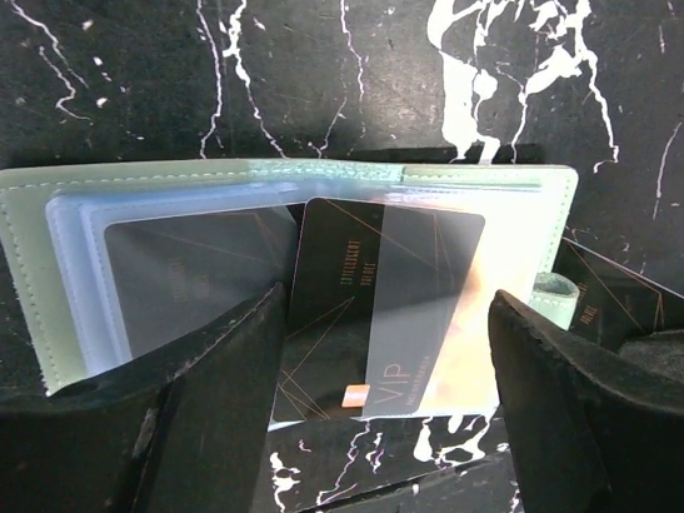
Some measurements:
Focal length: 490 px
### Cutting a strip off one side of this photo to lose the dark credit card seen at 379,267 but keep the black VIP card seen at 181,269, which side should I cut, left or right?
right

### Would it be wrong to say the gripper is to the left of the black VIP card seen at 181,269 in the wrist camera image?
yes

